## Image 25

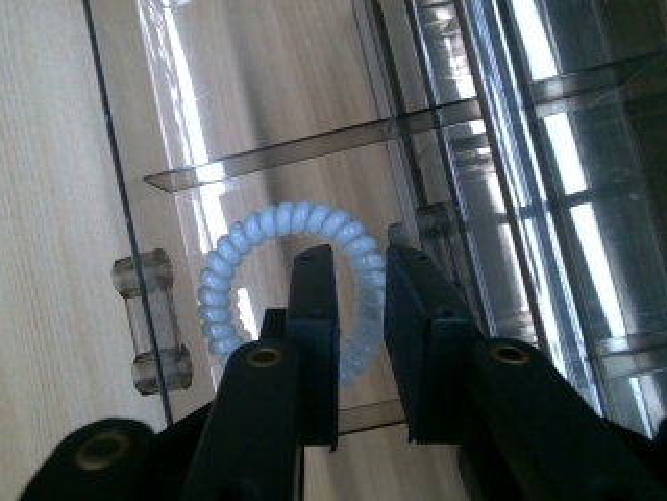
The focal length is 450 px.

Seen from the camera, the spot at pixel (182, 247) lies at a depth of 7.8 inches.
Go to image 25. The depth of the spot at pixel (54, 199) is 7.8 inches.
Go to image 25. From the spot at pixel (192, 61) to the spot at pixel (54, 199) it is 3.4 inches.
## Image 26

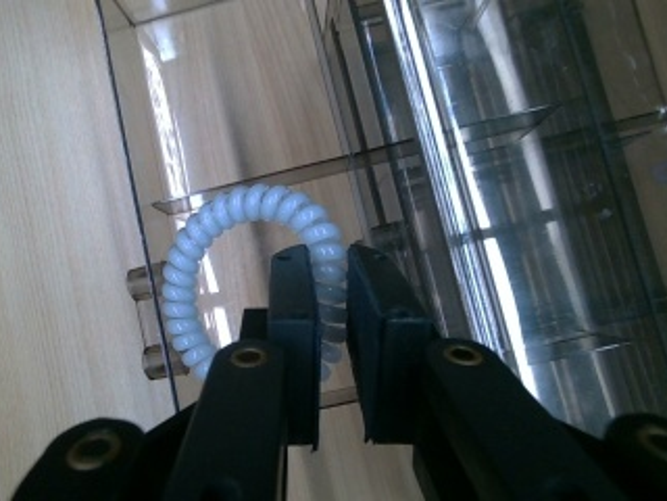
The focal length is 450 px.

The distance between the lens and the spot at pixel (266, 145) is 9.0 inches.
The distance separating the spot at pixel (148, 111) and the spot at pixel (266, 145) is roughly 2.5 inches.
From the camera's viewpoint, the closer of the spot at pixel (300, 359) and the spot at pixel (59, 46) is the spot at pixel (300, 359).
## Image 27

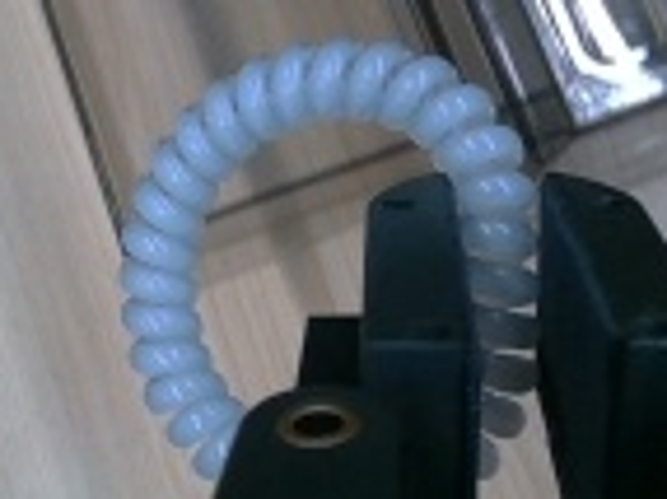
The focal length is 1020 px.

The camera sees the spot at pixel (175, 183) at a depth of 4.4 inches.
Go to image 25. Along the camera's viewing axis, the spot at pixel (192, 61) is 8.0 inches out.
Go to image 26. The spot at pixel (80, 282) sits 8.5 inches from the camera.
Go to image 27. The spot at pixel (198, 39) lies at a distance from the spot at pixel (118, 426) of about 4.3 inches.
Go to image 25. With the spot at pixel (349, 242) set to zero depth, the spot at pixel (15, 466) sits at 2.4 inches.
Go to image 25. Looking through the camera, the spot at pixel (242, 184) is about 7.9 inches away.
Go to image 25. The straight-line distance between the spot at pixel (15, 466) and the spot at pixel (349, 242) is 7.2 inches.
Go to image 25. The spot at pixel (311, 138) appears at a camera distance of 7.8 inches.
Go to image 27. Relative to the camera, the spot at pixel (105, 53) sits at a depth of 11.3 inches.
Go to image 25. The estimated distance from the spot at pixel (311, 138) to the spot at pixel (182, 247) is 2.9 inches.
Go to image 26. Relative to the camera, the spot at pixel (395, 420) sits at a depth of 3.2 inches.
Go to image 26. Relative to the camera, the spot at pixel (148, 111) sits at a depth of 8.9 inches.
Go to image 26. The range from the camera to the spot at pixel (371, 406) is 3.2 inches.
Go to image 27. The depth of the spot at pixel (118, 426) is 10.7 inches.
